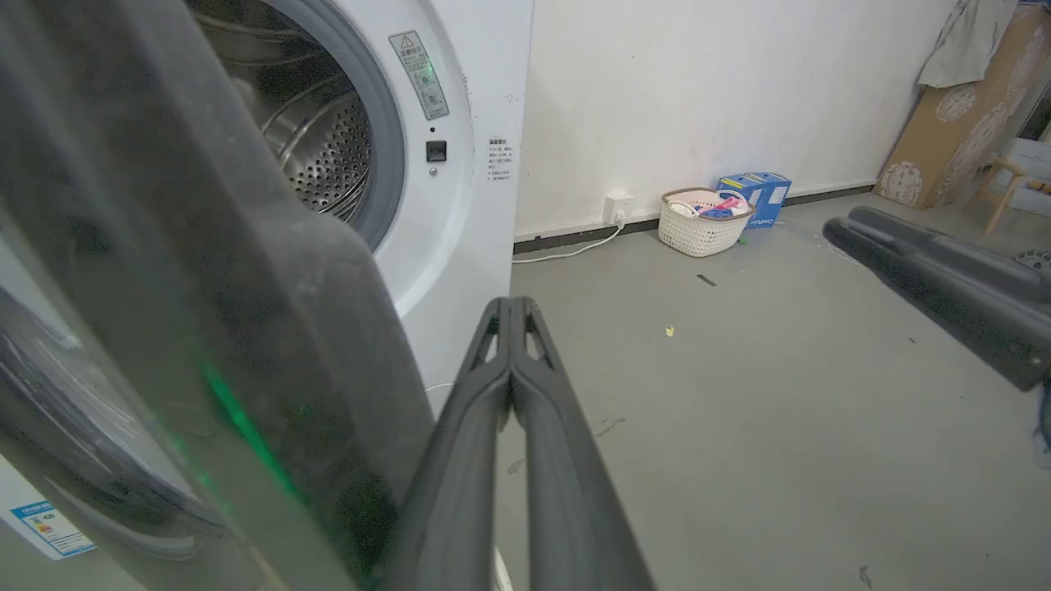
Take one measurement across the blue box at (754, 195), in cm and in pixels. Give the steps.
Actual size ≈ 20.5 cm
Opposite edges: (754, 173), (756, 227)
Size in the image = √((756 − 754)² + (227 − 173)²) = 54 px
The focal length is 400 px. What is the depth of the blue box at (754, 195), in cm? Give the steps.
Depth = focal length × actual size ÷ size in the image = 400 × 20.5 ÷ 54 = 151.9 cm
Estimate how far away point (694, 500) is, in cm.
63.1
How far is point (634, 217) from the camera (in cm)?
138.8
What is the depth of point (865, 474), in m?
0.68
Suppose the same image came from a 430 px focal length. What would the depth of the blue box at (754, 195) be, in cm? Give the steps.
Depth = focal length × actual size ÷ size in the image = 430 × 20.5 ÷ 54 = 163.2 cm
